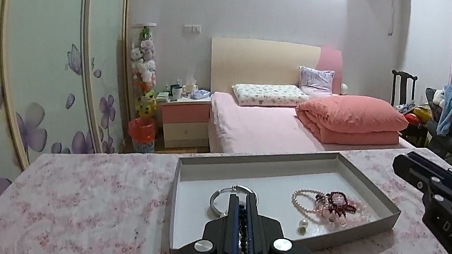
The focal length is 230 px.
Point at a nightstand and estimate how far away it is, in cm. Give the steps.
Pixel: (186, 118)
Edges: (185, 97), (187, 147)
Span in pixels = √((187 - 185)² + (147 - 97)²) = 50 px
Actual span ≈ 47.4 cm
Distance from the camera = focal length × actual span / span in pixels = 230 × 47.4 / 50 = 218.0 cm
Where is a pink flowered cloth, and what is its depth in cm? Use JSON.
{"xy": [74, 216], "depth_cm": 26.9}
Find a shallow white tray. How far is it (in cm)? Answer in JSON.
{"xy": [274, 176], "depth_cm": 42.2}
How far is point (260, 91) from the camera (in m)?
2.05
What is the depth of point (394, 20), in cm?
232.9
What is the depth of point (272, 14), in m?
2.10
